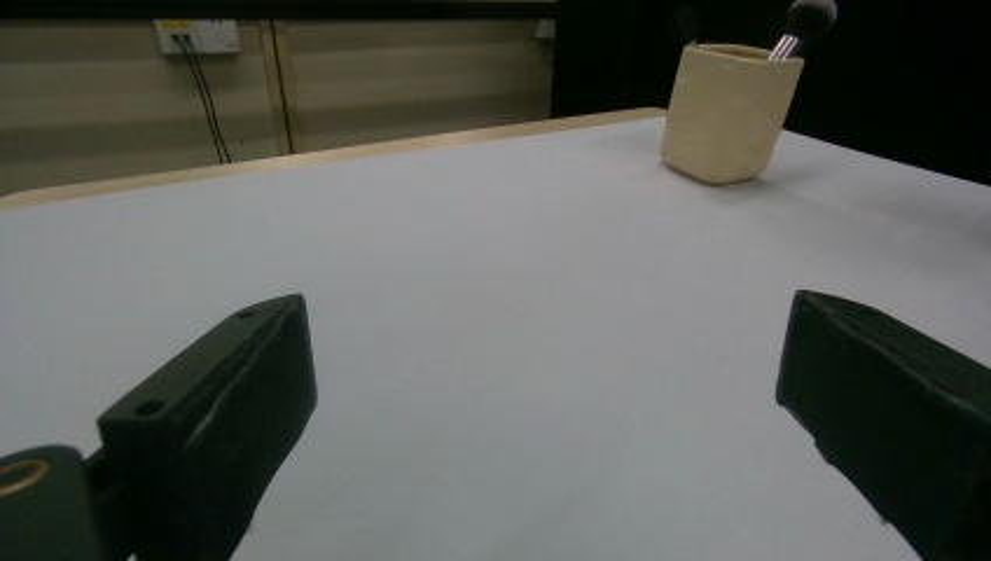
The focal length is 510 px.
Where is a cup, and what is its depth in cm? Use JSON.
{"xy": [735, 87], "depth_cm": 41.4}
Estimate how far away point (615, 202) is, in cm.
41.9
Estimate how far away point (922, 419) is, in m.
0.066
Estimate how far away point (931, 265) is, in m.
0.360
